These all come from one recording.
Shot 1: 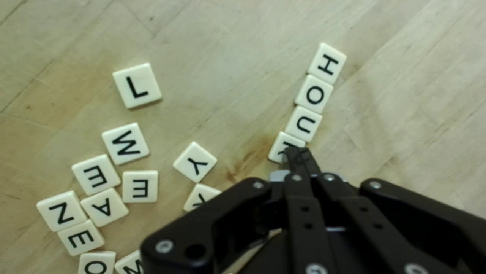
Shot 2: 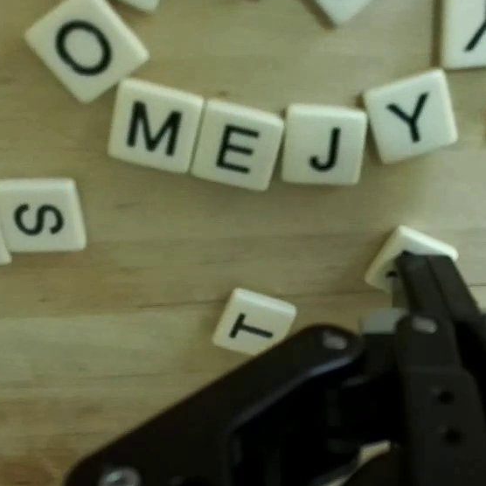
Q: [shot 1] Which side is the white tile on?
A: left
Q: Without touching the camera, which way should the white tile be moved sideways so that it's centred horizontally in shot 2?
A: right
